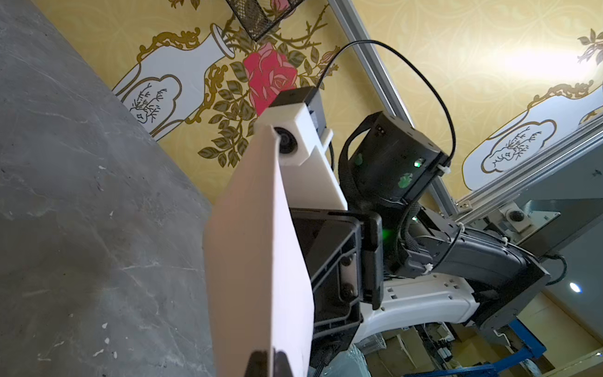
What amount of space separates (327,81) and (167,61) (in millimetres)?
311

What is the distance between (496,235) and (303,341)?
368 mm

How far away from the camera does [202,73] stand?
22.94 inches

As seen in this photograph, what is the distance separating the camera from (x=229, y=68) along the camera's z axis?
58.9 cm

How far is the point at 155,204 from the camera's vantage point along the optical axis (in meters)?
0.429

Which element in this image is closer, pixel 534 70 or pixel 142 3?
pixel 142 3

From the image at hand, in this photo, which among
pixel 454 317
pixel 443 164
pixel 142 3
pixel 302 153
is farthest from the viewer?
pixel 142 3

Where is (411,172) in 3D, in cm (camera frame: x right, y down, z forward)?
(8.1, -1.1, 24.7)

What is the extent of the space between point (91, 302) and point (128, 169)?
210 millimetres

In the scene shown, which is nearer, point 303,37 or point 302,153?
point 302,153

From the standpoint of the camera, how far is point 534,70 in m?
0.698

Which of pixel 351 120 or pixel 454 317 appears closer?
pixel 454 317

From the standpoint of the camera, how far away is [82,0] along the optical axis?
500 mm

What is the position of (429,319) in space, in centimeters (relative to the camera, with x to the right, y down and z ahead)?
(17.0, 16.7, 44.6)

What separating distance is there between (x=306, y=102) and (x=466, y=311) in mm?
417

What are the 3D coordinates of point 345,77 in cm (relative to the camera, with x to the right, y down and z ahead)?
(8.3, -20.5, 63.6)

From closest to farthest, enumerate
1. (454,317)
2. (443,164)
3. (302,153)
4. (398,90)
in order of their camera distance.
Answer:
(302,153)
(443,164)
(454,317)
(398,90)

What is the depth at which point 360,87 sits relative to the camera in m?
0.648

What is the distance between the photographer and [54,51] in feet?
1.336

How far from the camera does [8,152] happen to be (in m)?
0.257

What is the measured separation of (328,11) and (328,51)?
0.063m

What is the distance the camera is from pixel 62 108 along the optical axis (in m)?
0.359

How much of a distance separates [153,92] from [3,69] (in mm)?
279
